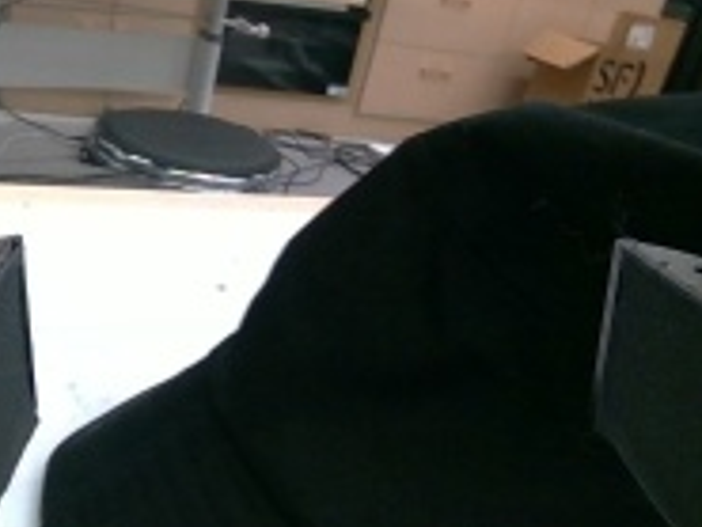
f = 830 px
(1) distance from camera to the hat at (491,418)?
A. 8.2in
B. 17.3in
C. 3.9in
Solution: A
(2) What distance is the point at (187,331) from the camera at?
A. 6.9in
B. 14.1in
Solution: B
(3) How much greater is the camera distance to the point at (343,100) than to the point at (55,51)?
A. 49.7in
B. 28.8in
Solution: A
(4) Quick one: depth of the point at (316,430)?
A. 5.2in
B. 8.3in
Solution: B
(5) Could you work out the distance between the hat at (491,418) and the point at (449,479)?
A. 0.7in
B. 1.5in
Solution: A
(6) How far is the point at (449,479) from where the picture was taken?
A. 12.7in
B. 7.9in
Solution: B
